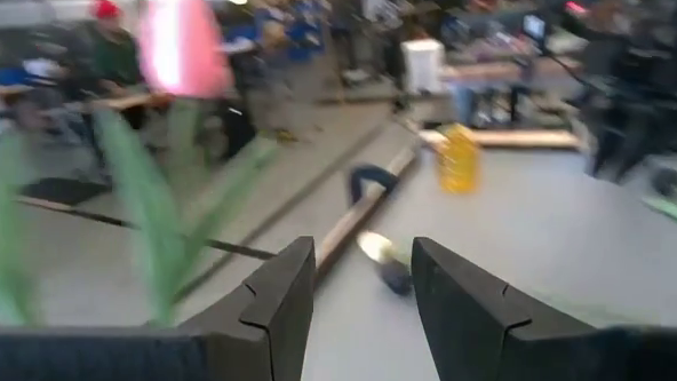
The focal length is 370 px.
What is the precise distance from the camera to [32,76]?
367.0 centimetres

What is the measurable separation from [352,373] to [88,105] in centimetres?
364.5

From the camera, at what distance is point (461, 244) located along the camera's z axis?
0.489m

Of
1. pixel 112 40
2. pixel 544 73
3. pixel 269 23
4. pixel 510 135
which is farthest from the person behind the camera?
pixel 269 23

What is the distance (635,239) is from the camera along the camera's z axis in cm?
43.6

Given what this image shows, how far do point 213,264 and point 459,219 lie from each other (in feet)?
6.253

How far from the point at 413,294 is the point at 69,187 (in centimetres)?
458.9

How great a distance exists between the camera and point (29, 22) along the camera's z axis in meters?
3.827

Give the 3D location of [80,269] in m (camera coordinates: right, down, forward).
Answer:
(-1.683, 0.515, 2.371)

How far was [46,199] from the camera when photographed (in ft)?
12.081

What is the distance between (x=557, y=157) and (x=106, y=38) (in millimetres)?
3742

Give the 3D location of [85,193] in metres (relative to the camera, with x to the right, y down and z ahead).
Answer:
(-2.538, 0.034, 3.647)

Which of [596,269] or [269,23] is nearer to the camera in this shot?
[596,269]

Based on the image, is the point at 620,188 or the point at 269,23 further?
the point at 269,23

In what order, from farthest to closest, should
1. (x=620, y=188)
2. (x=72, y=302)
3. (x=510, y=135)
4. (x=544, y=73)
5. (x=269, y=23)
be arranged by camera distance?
(x=269, y=23)
(x=72, y=302)
(x=544, y=73)
(x=510, y=135)
(x=620, y=188)

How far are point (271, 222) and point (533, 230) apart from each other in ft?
7.098

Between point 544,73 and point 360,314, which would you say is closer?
point 360,314

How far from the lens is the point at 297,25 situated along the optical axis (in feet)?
17.408

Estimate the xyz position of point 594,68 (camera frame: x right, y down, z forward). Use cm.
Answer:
(25.2, -12.1, 36.6)

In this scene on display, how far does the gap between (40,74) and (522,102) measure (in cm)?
439.2

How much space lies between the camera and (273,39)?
5098 mm

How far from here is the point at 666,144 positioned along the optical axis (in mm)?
360

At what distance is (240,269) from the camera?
2.072 metres
